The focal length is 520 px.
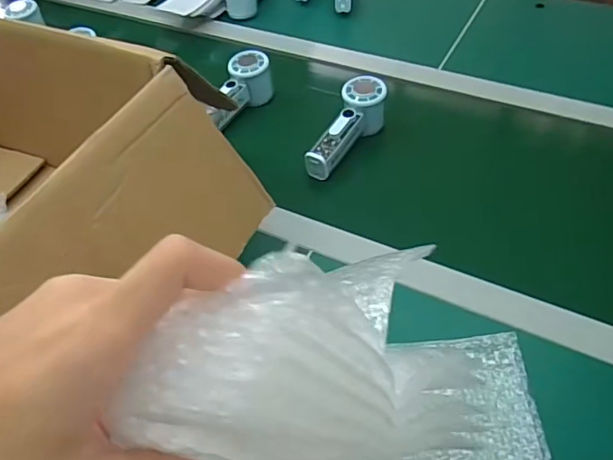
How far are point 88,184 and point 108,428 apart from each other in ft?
0.767

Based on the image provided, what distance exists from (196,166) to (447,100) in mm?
440

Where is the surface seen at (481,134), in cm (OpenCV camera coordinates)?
(24.1, -13.2, 71.8)

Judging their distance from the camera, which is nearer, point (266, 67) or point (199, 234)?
point (199, 234)

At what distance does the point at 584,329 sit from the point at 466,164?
0.298m

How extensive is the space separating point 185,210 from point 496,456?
1.060 feet

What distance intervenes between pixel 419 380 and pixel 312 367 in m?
0.088

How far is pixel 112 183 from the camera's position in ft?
1.272

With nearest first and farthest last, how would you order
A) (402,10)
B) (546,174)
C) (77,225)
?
1. (77,225)
2. (546,174)
3. (402,10)

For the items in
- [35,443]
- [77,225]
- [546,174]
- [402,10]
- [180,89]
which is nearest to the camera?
[35,443]

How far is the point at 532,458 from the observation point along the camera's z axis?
0.413 meters

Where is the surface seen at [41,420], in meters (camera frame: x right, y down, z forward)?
(-0.089, 0.064, 0.174)

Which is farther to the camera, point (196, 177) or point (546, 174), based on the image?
point (546, 174)

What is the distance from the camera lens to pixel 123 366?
0.590 feet

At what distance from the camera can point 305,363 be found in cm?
17.3

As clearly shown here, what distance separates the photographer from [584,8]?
0.869m

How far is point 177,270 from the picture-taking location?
0.175 m

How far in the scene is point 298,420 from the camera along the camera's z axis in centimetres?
17.7

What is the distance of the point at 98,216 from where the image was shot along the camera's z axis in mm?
379

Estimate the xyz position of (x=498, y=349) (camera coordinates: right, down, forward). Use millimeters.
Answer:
(173, 108, 471)

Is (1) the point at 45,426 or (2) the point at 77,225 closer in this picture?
(1) the point at 45,426

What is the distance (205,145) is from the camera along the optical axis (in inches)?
17.74

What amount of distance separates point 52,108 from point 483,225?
65.2 cm
